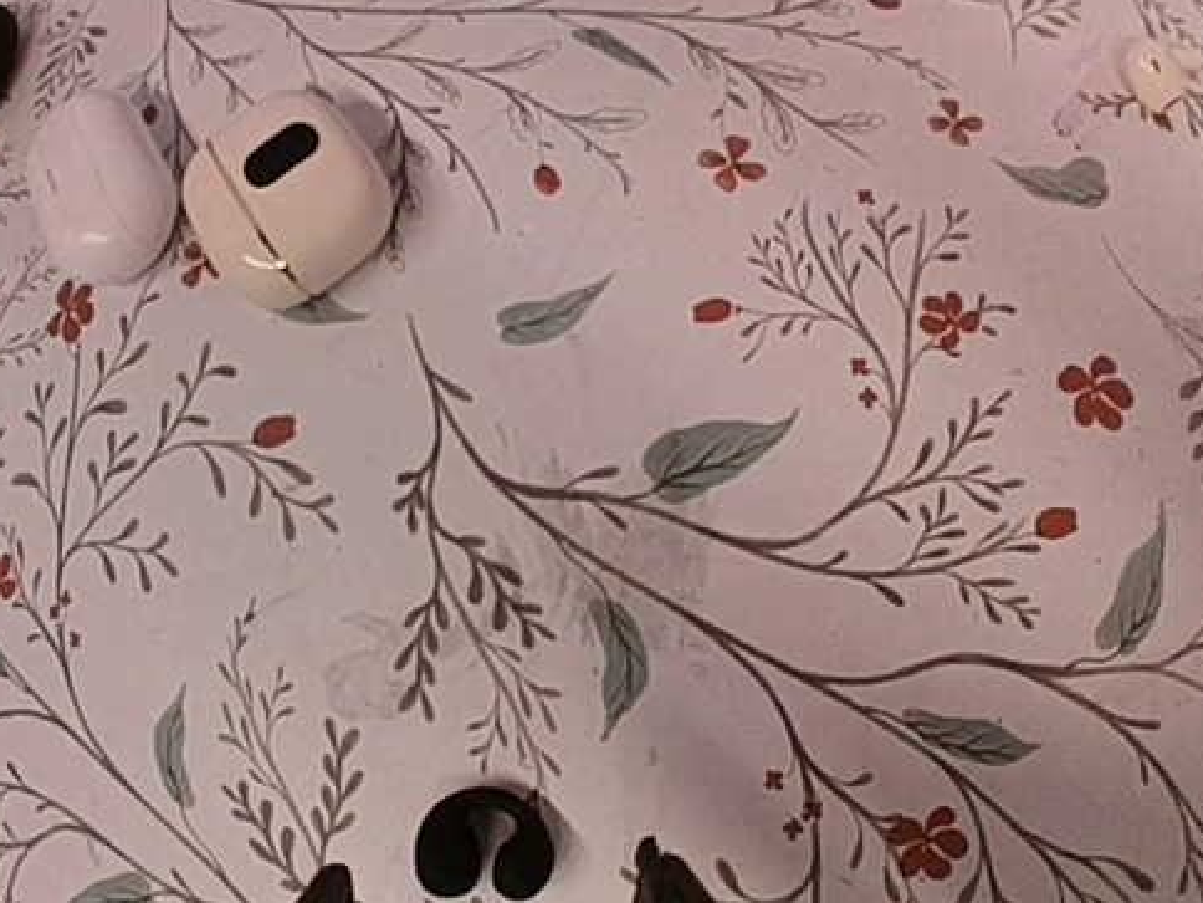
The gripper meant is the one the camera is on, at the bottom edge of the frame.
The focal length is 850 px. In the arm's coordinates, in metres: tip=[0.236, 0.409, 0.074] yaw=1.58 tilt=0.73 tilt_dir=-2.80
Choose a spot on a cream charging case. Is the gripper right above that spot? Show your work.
Cream charging case: pixel (289, 192)
Spot straight below the gripper: (590, 808)
Error right in the image ≈ -0.055 m
Error up in the image ≈ 0.129 m
Image right, in the arm's axes = (cos(yaw), sin(yaw)) = (cos(1.58), sin(1.58)) = (-0.009, 1.000)
Image up, in the arm's axes = (-sin(yaw), cos(yaw)) = (-1.000, -0.009)
Move = error right × image right + error up × image up = -0.055 × (-0.009, 1.000) + 0.129 × (-1.000, -0.009) = (-0.129, -0.056) m
Goal = tip + move = (0.236, 0.409) + (-0.129, -0.056) = (0.107, 0.353) m
Distance to move = √((-0.129)² + (-0.056)²) = 0.141 m
Lined up (within 0.02 m)? 0.141 ≥ 0.02, so no
